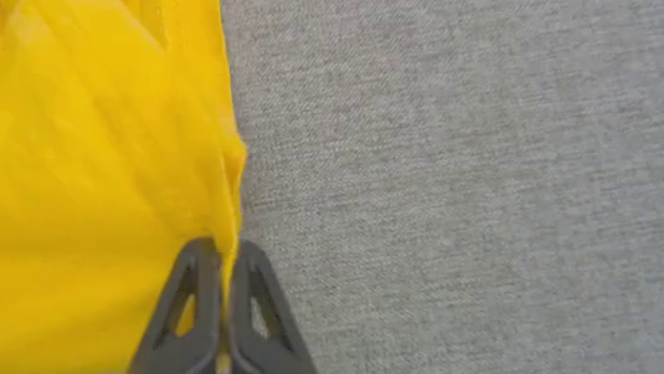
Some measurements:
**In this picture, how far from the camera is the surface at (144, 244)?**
Approximately 129 millimetres.

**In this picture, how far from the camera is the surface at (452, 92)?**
Approximately 157 millimetres.

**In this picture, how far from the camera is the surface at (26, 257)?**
Approximately 130 millimetres.

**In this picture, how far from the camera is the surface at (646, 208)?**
Approximately 156 millimetres.

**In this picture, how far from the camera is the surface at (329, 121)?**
Approximately 153 millimetres.

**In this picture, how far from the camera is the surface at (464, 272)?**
Approximately 149 millimetres.

